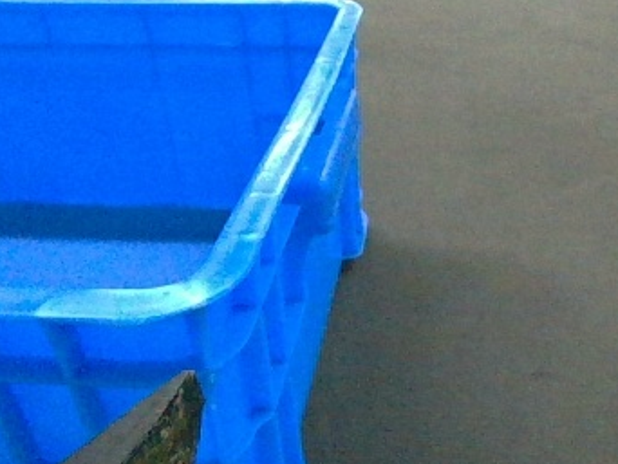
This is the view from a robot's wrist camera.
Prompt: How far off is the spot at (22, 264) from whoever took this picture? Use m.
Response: 0.522

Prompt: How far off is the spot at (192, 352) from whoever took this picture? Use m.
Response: 0.222

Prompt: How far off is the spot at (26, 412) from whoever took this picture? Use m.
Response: 0.245

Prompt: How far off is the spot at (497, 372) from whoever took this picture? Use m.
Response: 0.402

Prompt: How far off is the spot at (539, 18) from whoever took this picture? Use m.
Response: 1.045

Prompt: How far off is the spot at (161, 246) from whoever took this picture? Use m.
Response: 0.523

